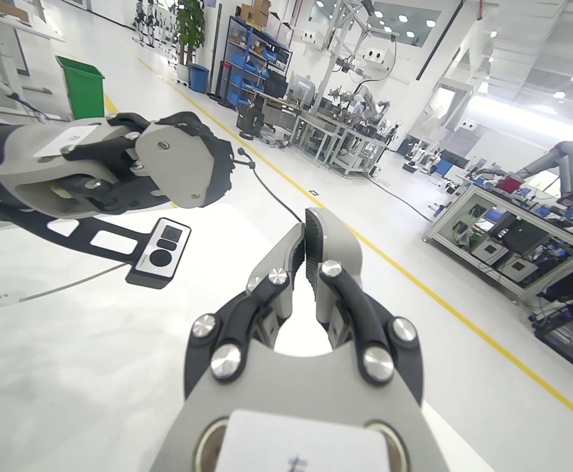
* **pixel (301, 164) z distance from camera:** 350 cm
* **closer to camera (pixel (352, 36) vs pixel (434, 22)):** pixel (352, 36)
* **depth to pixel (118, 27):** 465 cm
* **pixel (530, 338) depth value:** 186 cm
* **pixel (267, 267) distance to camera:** 9 cm
